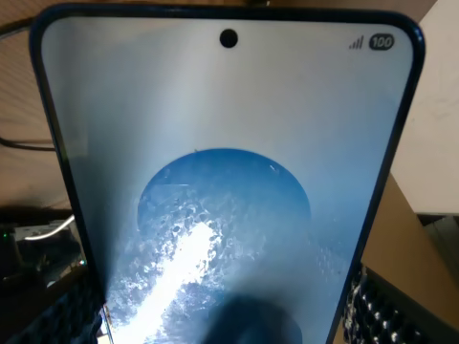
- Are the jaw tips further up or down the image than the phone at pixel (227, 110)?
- down
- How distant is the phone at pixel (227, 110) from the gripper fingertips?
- 55 millimeters
